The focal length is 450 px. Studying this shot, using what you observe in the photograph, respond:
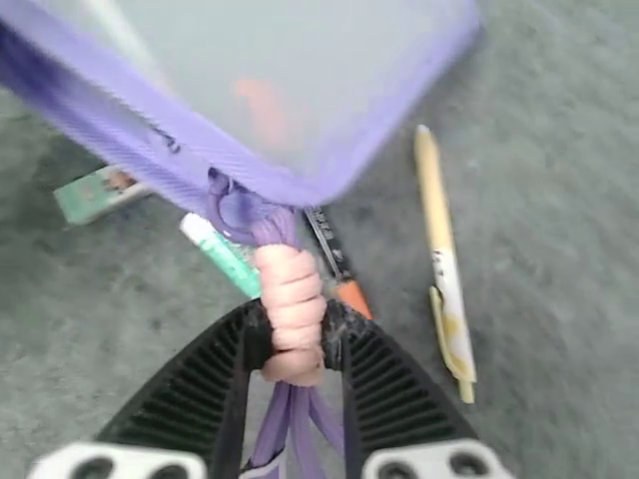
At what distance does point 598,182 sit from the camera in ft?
0.855

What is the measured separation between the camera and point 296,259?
12.0 cm

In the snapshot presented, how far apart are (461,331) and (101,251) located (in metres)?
0.181

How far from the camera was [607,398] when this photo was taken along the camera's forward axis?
0.775 feet

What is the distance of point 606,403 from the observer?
0.236 metres

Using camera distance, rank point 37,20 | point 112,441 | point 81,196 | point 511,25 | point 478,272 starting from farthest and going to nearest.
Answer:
1. point 511,25
2. point 478,272
3. point 81,196
4. point 37,20
5. point 112,441

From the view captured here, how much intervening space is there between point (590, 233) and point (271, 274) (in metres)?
0.211

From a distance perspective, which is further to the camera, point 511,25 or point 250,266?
point 511,25

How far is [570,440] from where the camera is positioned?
0.230 meters

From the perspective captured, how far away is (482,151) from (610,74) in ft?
0.338

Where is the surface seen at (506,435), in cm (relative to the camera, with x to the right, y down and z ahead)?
(8.9, 9.8, 22.6)

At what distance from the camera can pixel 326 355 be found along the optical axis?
117mm

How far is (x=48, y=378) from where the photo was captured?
20.0 centimetres

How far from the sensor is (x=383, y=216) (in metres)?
0.238

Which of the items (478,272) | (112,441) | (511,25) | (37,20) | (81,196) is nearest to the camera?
(112,441)

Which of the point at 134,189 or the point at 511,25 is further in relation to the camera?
the point at 511,25

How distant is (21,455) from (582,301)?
0.281 metres

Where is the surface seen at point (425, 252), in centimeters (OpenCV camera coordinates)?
(5.1, 0.7, 23.8)

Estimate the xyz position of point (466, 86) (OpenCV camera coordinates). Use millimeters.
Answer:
(79, -89, 260)

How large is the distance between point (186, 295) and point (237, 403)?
0.129 m

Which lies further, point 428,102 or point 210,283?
point 428,102

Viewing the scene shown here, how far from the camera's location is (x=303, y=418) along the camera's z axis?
0.415 feet

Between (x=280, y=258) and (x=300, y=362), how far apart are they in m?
0.027
